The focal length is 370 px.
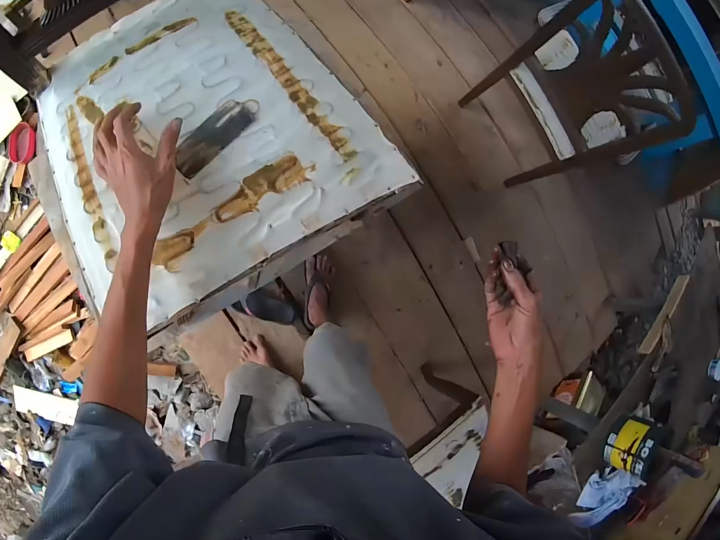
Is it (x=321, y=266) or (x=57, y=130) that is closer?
(x=57, y=130)

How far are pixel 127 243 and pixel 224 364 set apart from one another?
38.58 inches

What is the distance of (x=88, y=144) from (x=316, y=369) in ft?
1.950

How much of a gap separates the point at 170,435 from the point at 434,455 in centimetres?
107.2

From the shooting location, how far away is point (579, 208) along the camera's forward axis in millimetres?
1629

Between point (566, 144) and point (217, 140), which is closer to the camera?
point (217, 140)

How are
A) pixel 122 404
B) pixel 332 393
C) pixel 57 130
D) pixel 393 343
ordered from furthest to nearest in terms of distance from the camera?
pixel 393 343 > pixel 332 393 > pixel 57 130 > pixel 122 404

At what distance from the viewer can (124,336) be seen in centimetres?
30.8

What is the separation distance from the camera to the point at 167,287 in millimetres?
424

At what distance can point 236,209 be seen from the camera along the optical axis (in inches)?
17.37

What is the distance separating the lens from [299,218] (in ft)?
1.529

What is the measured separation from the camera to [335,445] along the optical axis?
498mm

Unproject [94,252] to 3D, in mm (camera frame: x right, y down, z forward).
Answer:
(-349, -17, 394)

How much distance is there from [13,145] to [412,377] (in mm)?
1958

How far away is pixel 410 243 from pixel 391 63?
30.32 inches

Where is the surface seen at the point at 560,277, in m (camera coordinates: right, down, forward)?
(1.011, 0.057, 1.641)

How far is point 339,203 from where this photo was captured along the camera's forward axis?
481 mm

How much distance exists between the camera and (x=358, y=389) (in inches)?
25.84

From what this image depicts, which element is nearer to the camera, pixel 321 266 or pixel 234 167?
pixel 234 167

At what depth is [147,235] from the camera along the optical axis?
34.6cm

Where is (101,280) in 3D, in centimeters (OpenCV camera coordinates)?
(-33.9, 2.1, 40.1)

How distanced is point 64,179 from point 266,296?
85.2 centimetres

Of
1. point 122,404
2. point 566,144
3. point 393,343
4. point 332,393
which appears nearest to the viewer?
point 122,404
